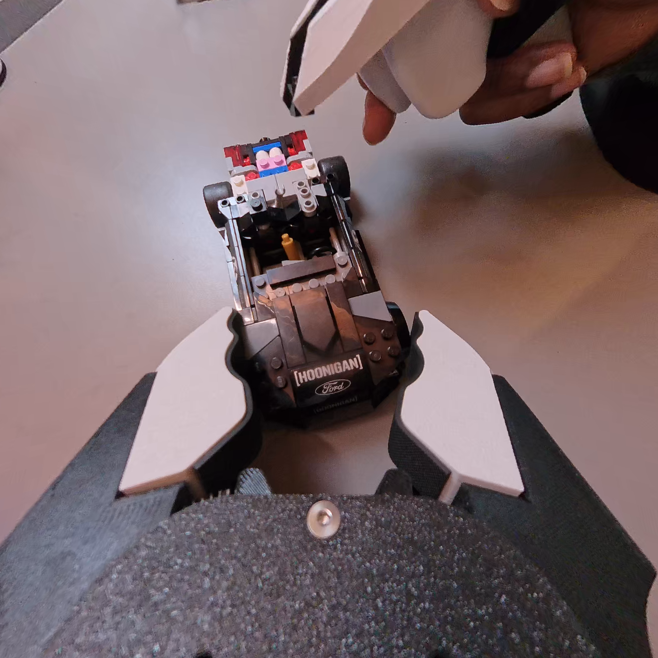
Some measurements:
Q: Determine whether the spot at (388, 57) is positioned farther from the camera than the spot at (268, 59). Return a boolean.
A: False
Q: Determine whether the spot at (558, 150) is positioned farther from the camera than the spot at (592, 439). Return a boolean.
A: True
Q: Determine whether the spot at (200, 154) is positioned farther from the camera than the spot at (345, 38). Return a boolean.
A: True
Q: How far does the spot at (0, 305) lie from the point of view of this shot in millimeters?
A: 155 mm
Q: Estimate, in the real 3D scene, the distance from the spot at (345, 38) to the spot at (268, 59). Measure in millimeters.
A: 177 mm
